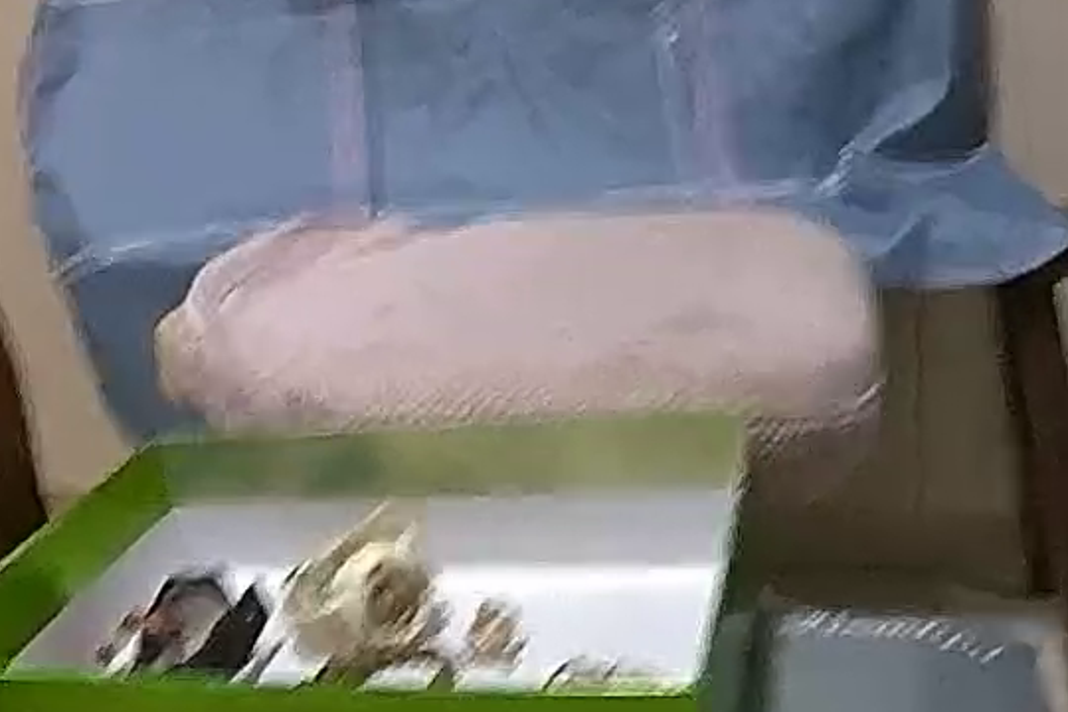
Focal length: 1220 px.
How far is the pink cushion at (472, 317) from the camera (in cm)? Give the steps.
Physical size ≈ 38.1 cm
Edges: (182, 304), (879, 337)
Size in the image = √((879 − 182)² + (337 − 304)²) = 698 px
Distance from the camera = focal length × physical size ÷ size in the image = 1220 × 38.1 ÷ 698 = 66.6 cm
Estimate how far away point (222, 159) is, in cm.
109.5
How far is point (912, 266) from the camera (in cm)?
93.7
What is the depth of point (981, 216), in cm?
96.5
